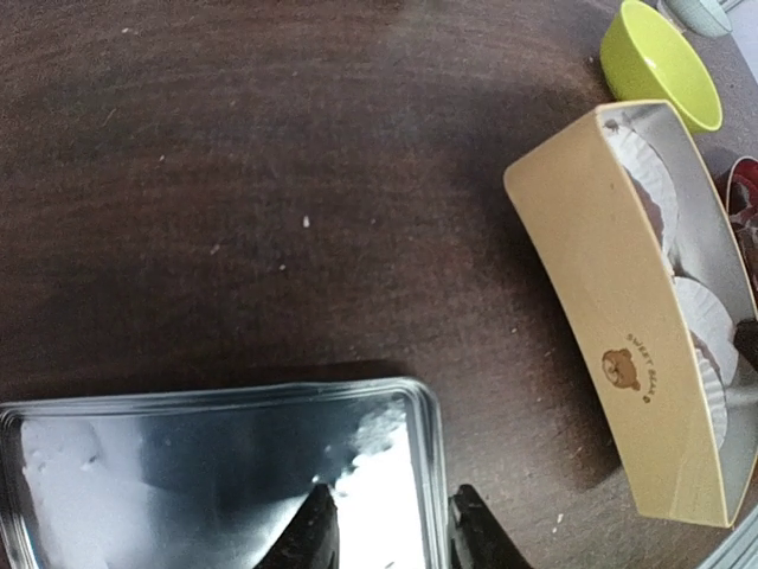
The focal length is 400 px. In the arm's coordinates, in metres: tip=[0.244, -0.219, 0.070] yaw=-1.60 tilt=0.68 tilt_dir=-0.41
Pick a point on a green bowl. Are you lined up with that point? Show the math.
Green bowl: pixel (633, 58)
Going straight down, the gripper lands at: (350, 458)
Error right in the image ≈ 0.161 m
Error up in the image ≈ 0.219 m
Image right, in the arm's axes = (cos(yaw), sin(yaw)) = (cos(-1.60), sin(-1.60)) = (-0.029, -1.000)
Image up, in the arm's axes = (-sin(yaw), cos(yaw)) = (1.000, -0.029)
Move = error right * image right + error up * image up = 0.161 * (-0.029, -1.000) + 0.219 * (1.000, -0.029) = (0.214, -0.167) m
Goal = tip + move = (0.244, -0.219) + (0.214, -0.167) = (0.458, -0.386) m
Distance to move = sqrt(0.214^2 + (-0.167)^2) = 0.271 m
Lined up (within 0.02 m)? 0.271 >= 0.02, so no
